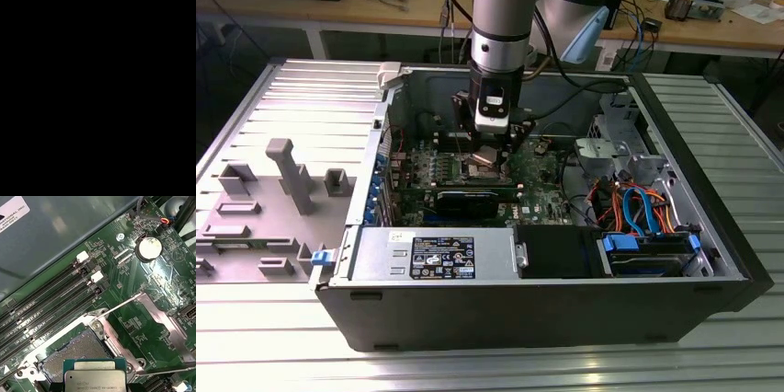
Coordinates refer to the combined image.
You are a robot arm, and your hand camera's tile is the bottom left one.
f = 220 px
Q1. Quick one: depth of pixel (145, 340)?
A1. 19.9 centimetres.

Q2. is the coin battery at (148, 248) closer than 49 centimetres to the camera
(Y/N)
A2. Y.

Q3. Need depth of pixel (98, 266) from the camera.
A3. 19.3 centimetres.

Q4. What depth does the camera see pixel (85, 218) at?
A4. 15.6 centimetres.

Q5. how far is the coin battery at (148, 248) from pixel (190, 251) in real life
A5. 4.0 centimetres.

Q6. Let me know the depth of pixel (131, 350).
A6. 19.8 centimetres.

